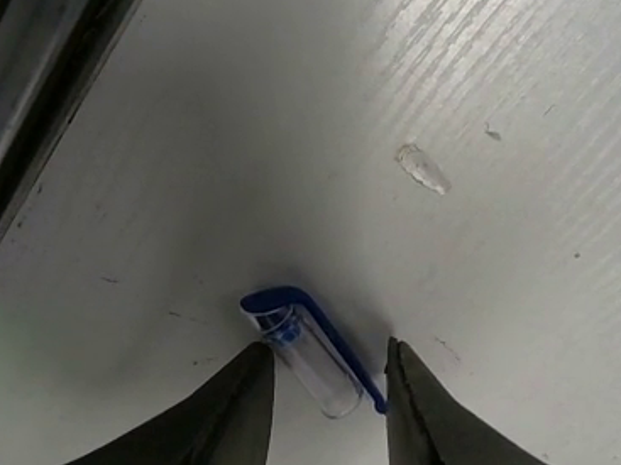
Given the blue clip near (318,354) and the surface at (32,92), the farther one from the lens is the blue clip near (318,354).
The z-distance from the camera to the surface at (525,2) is 11.1 cm.
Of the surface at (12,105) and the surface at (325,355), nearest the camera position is the surface at (12,105).
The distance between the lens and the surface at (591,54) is 11.5 cm.
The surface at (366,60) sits 11.5 cm from the camera.
